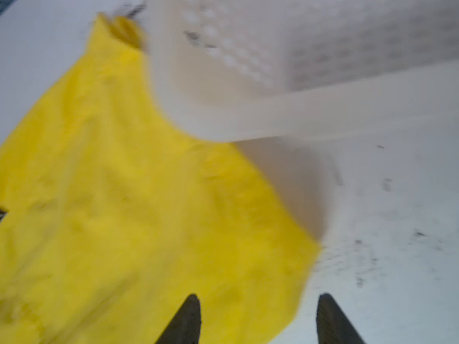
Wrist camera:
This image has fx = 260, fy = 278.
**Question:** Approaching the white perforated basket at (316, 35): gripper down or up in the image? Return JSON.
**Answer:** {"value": "up"}

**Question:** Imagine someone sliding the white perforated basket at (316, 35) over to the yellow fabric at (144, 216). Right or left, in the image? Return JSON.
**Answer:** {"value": "left"}

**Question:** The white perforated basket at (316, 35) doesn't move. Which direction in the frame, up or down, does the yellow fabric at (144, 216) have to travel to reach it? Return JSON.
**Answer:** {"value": "up"}

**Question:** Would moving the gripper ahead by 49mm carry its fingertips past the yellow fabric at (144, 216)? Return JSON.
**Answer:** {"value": false}

